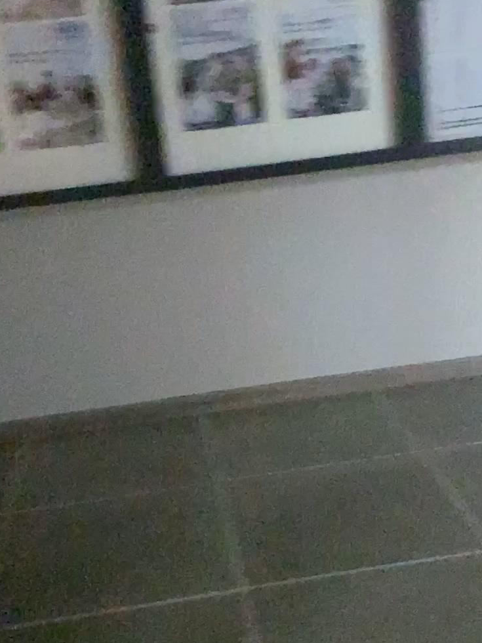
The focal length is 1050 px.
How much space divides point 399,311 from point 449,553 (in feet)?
4.76

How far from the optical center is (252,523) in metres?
3.07

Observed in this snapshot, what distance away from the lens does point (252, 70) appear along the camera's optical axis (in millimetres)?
3763

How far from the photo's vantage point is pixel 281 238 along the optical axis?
3949 millimetres

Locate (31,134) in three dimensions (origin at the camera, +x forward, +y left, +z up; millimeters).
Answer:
(3707, 740, 658)

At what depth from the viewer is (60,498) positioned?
337 cm

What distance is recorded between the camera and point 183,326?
13.1 feet

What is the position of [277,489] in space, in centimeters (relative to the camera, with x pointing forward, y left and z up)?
(327, -11, -52)

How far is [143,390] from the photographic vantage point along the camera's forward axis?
4015mm

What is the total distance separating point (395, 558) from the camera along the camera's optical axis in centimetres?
279

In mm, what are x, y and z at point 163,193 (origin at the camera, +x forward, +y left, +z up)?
(3858, 283, 469)

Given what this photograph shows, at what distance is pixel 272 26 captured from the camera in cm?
373

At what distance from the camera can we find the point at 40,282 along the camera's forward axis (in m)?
3.86
